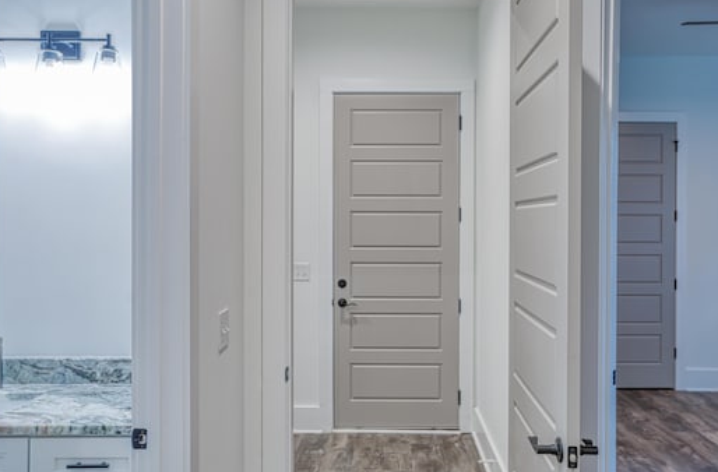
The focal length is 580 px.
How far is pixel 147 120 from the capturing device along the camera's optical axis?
4.42ft

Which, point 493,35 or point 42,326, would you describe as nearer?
point 42,326

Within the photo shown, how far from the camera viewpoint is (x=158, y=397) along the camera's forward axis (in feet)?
4.43

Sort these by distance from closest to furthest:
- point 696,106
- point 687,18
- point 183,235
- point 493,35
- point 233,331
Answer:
point 183,235 → point 233,331 → point 493,35 → point 687,18 → point 696,106

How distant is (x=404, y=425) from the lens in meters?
3.95

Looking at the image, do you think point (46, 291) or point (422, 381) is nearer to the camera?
point (46, 291)

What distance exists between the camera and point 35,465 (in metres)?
1.69

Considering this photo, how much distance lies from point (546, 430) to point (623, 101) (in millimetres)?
4296

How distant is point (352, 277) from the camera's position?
396 cm

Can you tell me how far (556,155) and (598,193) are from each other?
0.44 metres

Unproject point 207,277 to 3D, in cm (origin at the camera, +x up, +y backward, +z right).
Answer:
(-11, -154, -40)

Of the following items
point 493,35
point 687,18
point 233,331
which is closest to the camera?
point 233,331

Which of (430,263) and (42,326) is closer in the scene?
(42,326)

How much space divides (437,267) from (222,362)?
2.40 meters

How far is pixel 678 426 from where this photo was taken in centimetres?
405

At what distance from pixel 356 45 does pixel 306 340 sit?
2.03m

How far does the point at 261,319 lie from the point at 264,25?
3.30 feet

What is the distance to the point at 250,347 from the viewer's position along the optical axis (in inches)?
78.9

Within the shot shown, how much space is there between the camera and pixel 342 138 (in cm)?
394

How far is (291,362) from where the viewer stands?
210cm

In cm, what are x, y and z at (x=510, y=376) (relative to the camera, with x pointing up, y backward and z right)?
(-47, -190, 51)

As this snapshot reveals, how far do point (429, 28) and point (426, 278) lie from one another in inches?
66.2

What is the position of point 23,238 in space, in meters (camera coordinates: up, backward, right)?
(-0.01, -2.11, -1.19)
